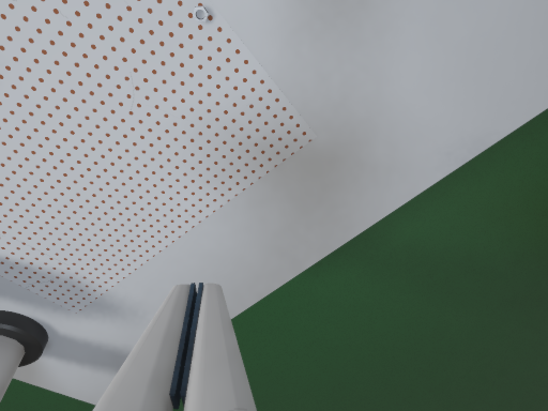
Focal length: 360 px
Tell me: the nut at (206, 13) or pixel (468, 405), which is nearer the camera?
the nut at (206, 13)

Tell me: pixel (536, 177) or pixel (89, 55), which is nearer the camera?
pixel (89, 55)

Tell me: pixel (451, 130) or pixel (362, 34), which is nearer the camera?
pixel (362, 34)

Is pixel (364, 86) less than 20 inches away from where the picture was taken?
yes

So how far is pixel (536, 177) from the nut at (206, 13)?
53.7 inches

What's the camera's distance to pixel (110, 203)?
13.5 inches

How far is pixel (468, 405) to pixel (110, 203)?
105.3 inches

